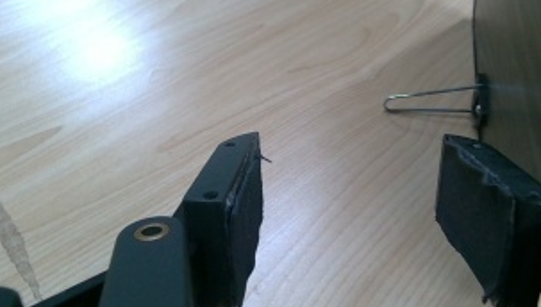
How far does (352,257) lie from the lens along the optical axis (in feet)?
0.70

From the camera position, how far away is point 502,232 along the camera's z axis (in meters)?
0.07

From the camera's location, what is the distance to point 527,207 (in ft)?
0.22

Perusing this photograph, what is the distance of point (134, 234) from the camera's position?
73 millimetres

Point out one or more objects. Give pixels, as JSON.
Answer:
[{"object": "wire clip handle", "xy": [429, 100]}]

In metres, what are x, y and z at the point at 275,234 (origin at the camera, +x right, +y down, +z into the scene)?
(0.004, 0.046, 0.221)

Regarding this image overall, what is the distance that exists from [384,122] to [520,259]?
0.22 meters

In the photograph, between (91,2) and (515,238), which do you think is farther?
(91,2)

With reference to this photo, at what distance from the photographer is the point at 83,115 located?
10.49 inches

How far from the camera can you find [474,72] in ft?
1.05

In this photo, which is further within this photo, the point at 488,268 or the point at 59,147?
the point at 59,147

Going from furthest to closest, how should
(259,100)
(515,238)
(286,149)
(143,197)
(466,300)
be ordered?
(259,100), (286,149), (143,197), (466,300), (515,238)

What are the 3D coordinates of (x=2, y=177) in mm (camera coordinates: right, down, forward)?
(-151, 14, 236)

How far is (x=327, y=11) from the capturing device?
0.36 m

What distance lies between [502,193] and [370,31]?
30.1cm

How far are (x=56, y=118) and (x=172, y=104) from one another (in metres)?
0.07

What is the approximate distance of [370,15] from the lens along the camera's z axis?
0.36 meters
